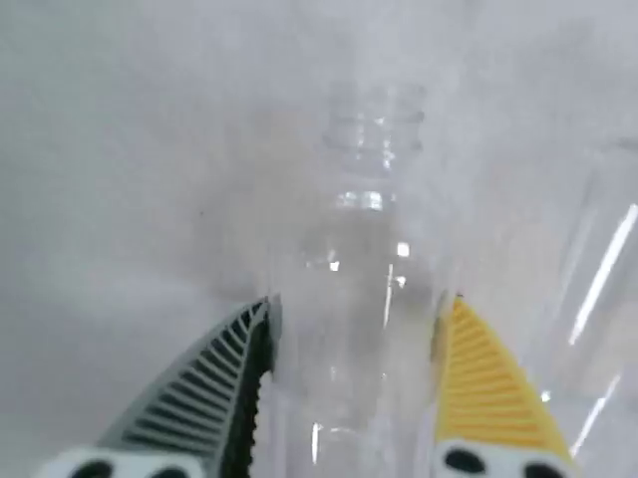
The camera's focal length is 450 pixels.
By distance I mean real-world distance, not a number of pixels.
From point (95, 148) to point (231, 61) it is 41 mm.
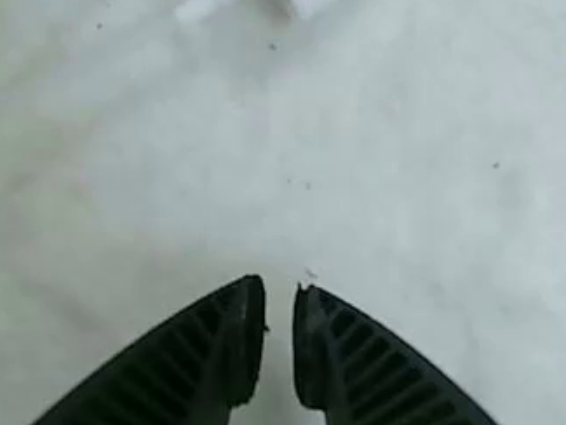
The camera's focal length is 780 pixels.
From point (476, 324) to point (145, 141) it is 70 mm.
